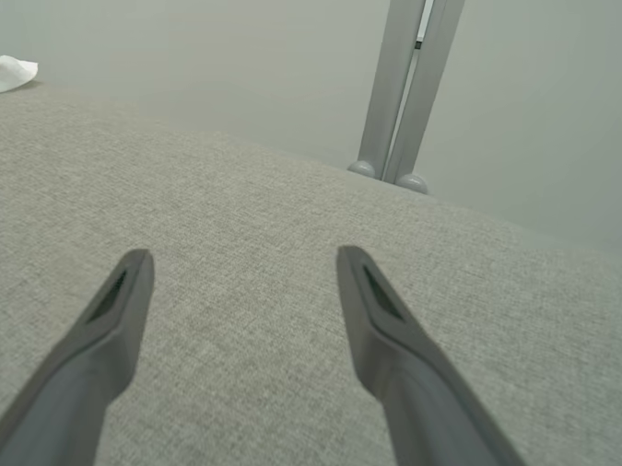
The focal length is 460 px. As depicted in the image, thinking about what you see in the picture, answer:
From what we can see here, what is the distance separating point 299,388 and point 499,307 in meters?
0.10

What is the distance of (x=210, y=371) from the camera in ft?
0.45

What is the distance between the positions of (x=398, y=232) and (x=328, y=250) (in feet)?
0.15

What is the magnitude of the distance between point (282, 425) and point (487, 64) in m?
0.50

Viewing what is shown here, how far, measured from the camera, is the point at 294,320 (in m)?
0.16

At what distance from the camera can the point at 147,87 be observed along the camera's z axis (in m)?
0.72

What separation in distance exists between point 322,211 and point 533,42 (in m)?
0.39

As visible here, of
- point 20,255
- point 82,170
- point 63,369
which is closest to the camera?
point 63,369

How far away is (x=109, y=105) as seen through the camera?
0.35 m

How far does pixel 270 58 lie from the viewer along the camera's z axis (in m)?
0.62

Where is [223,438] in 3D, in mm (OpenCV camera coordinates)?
(-23, 55, 120)

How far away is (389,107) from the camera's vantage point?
58.7 centimetres

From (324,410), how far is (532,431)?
0.06 m

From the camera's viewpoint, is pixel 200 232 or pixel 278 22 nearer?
pixel 200 232

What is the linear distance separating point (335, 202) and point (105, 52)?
661 millimetres

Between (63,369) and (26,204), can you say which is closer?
(63,369)

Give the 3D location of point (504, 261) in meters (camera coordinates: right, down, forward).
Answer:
(0.088, 0.013, 0.230)

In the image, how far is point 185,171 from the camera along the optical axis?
25.4 cm

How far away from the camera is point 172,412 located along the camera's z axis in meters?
0.12

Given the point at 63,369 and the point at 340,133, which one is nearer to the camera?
the point at 63,369

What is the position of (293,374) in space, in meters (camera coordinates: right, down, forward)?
(-0.006, 0.044, 0.143)

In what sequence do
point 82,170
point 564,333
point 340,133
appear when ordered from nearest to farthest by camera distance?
1. point 564,333
2. point 82,170
3. point 340,133

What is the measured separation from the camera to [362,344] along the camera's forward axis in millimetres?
88
